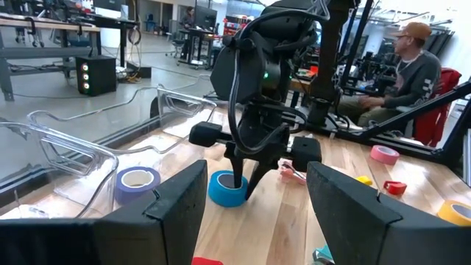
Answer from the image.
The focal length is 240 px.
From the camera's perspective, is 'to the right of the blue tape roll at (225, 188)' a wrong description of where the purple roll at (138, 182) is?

yes

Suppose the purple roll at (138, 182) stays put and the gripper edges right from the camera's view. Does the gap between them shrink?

no

